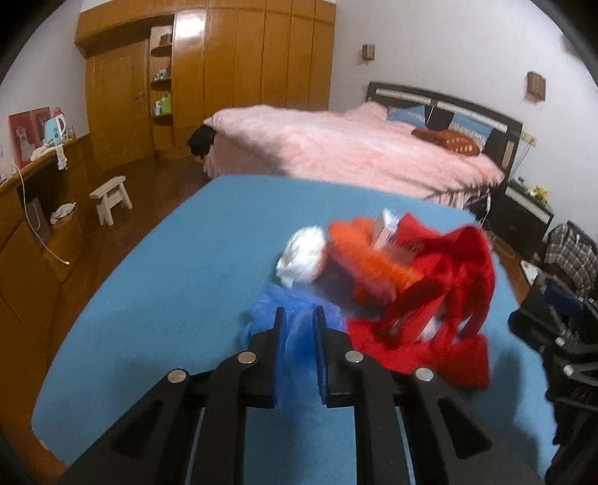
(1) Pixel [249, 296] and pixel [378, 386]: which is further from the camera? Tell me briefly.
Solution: Of pixel [249, 296] and pixel [378, 386], the more distant from the viewpoint is pixel [249, 296].
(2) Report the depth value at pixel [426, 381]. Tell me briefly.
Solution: From where the picture was taken, pixel [426, 381] is about 5.9 centimeters away.
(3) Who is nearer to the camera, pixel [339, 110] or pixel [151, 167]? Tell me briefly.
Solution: Comparing pixel [339, 110] with pixel [151, 167], the nearer to the camera is pixel [151, 167].
